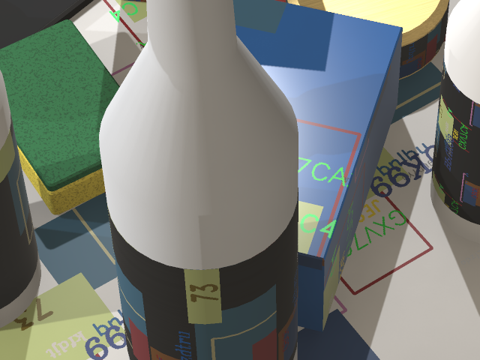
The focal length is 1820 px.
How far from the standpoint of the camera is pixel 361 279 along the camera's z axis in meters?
0.87

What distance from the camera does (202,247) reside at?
68.6cm

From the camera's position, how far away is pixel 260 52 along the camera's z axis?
34.60 inches

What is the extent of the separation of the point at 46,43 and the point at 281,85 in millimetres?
138

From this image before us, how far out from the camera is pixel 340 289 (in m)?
0.87

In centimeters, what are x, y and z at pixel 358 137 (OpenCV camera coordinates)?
(5.5, -2.0, 84.7)

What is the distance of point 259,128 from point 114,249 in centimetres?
10.3

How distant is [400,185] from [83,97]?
0.16 metres

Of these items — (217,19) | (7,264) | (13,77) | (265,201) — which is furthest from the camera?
(13,77)

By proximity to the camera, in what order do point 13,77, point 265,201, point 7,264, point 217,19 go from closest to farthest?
1. point 217,19
2. point 265,201
3. point 7,264
4. point 13,77

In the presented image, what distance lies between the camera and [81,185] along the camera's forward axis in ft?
2.92

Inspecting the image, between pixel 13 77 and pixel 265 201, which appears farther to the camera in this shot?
pixel 13 77

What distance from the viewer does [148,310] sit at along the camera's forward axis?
28.97 inches

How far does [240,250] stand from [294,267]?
0.186 feet

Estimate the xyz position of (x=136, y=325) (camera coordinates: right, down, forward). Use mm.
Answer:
(-43, 61, 758)

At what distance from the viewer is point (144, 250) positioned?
27.55 inches

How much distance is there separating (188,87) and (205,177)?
0.04 m

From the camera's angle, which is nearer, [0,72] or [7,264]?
[0,72]

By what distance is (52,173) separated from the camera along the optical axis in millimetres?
882

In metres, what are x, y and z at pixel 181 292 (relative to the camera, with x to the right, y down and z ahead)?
(-0.023, 0.044, 0.713)

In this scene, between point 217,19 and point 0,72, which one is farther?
point 0,72

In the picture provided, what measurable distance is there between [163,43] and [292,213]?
0.11 meters

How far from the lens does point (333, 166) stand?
2.746 ft
